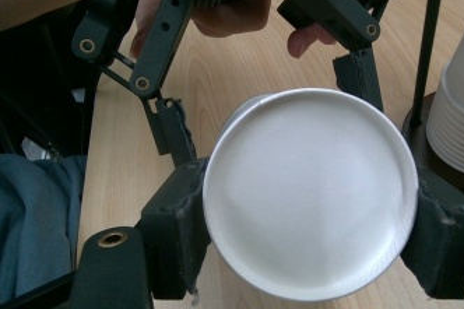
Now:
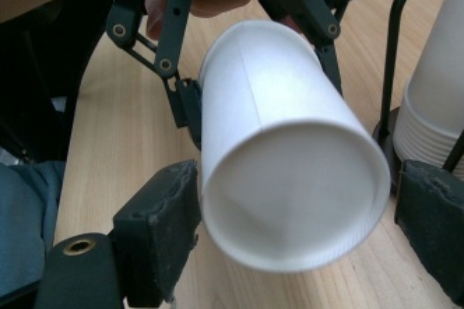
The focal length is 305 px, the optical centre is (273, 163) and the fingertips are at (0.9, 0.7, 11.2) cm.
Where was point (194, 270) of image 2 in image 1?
[217, 269]
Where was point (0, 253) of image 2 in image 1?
[28, 253]
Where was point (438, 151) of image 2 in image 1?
out of view
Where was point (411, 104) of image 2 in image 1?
[449, 89]
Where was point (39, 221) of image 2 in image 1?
[64, 219]
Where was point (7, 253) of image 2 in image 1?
[35, 253]
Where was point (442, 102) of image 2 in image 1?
out of view
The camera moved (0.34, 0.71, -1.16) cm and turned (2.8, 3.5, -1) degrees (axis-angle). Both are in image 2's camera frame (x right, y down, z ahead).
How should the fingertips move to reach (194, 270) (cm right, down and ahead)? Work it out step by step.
Same point in image 1: (217, 269)
Lens distortion: small
With the camera's turn undone = (217, 269) rotated by (-2.8, -3.5, 1) degrees = (194, 286)
Disparity in y = 286 - 270 = 16 px
Pixels from centre = 286 - 163 = 123 px
Depth = (focal length * move down - pixels from centre * move ahead) / disparity = (305 * 0.71 - 123 * (-1.16)) / 16 = (216.55 - (-142.68)) / 16 = 359.23 / 16 = 22.5 cm
Right of the camera = (x - centre x) * depth / focal length = (194 - 273) * 22.5 / 305 = -5.8 cm
Down from the camera = (y - centre y) * depth / focal length = (270 - 163) * 22.5 / 305 = 7.9 cm
From the fingertips = (right, down, depth) - fingertips = (-5.8, 7.9, 22.5) - (0.9, 0.7, 11.2) = (-6.7, 7.2, 11.3) cm
Would the fingertips close on that exact spot? no
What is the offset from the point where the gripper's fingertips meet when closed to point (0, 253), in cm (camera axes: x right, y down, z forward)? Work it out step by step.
Same point in image 1: (28, 253)
Lens distortion: small
With the camera's turn undone = (28, 253) rotated by (-2.8, -3.5, 1) degrees = (-10, 270)
Disparity in y = 270 - 253 = 17 px
Pixels from centre = 270 - 163 = 107 px
Depth = (focal length * move down - pixels from centre * move ahead) / disparity = (305 * 0.71 - 107 * (-1.16)) / 17 = (216.55 - (-124.12)) / 17 = 340.67 / 17 = 20.0 cm
Right of the camera = (x - centre x) * depth / focal length = (0 - 273) * 20.0 / 305 = -17.9 cm
Down from the camera = (y - centre y) * depth / focal length = (253 - 163) * 20.0 / 305 = 5.9 cm
From the fingertips = (right, down, depth) - fingertips = (-17.9, 5.9, 20.0) - (0.9, 0.7, 11.2) = (-18.8, 5.2, 8.8) cm
Would the fingertips close on that exact spot? no
